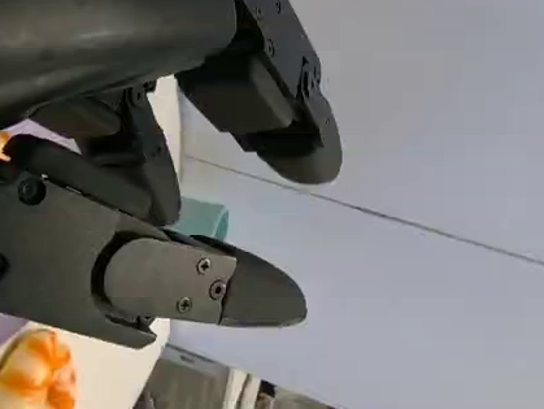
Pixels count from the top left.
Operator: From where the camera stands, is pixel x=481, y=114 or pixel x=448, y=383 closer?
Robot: pixel x=481, y=114
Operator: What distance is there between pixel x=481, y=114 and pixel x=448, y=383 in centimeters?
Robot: 35cm
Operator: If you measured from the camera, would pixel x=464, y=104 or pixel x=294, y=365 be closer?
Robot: pixel x=464, y=104
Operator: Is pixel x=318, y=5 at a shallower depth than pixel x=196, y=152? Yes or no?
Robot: yes
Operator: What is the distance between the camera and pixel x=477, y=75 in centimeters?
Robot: 46cm
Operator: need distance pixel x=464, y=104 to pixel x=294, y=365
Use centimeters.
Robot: 44cm
